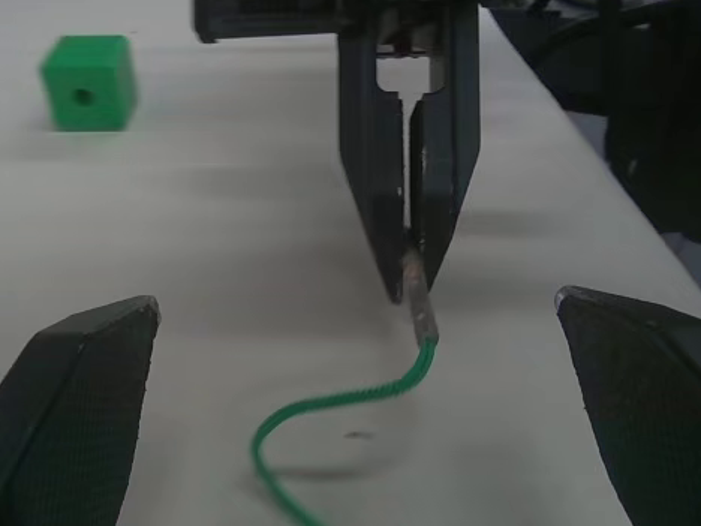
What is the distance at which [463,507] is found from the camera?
0.124 meters

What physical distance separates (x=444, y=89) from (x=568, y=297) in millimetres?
71

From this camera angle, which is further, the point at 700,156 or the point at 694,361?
the point at 700,156

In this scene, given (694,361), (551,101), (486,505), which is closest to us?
(694,361)

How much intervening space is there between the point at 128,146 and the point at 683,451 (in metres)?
0.214

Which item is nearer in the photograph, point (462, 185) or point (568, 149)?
point (462, 185)

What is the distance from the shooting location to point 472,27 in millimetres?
151

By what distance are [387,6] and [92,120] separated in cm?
14.4

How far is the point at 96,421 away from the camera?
7.2 cm

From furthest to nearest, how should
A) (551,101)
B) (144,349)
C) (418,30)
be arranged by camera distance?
(551,101) > (418,30) > (144,349)

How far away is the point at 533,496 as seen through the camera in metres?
0.125

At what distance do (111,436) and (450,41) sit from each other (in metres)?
0.121

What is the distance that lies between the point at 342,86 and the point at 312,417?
8.3cm

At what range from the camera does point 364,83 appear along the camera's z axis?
14.7 centimetres

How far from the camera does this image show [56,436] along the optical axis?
0.062m

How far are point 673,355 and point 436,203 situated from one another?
79mm

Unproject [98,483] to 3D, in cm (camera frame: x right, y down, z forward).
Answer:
(-3.2, 2.8, 7.2)

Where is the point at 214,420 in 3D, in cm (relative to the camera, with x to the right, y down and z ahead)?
(-3.2, 3.7, 13.6)

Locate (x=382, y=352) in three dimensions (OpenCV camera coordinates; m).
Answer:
(0.008, 0.023, 0.150)

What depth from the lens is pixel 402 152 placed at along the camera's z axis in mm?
146

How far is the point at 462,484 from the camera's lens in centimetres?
12.8

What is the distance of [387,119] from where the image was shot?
14.6 centimetres
